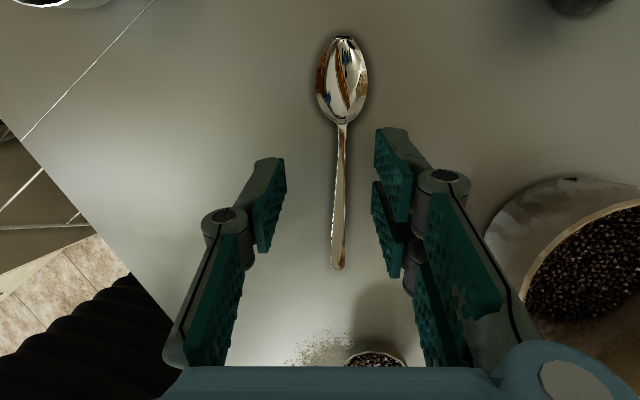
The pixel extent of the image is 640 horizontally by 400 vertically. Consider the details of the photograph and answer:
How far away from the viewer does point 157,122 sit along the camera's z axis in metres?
0.265

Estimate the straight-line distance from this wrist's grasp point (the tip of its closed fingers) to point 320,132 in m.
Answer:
0.128

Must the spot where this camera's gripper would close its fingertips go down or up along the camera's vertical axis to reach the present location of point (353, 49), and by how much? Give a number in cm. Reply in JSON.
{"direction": "up", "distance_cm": 10.6}

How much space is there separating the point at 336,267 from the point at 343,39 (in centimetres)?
18.4

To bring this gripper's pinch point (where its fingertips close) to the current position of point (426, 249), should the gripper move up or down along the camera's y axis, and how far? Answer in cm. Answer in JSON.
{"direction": "down", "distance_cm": 1.8}

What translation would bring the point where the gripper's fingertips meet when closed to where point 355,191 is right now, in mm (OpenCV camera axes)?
(26, -4, 125)

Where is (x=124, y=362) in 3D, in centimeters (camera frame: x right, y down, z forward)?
(-33.2, 27.6, 51.5)

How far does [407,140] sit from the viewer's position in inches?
4.73

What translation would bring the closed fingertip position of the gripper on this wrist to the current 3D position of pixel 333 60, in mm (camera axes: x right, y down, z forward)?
(6, -101, 96)

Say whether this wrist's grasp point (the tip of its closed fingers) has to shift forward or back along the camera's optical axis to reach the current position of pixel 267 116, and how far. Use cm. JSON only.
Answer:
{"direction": "forward", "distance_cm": 11.9}

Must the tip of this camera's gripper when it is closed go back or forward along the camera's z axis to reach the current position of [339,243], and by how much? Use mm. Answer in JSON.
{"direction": "forward", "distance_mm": 136}

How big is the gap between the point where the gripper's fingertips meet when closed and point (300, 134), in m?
0.131

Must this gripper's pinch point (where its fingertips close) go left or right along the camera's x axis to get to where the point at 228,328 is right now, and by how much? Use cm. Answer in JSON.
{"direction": "left", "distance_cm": 2.8}

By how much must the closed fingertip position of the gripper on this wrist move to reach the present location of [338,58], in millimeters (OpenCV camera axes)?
(10, -102, 96)

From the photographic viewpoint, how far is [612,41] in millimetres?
204

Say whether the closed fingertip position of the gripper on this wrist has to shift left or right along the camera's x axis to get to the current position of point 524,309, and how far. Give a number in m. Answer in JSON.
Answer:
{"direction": "right", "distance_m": 0.032}

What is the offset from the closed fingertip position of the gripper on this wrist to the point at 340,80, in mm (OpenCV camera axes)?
(12, -88, 102)

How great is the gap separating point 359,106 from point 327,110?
2.5 centimetres

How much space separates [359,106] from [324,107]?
0.088ft

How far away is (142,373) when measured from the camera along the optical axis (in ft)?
1.656
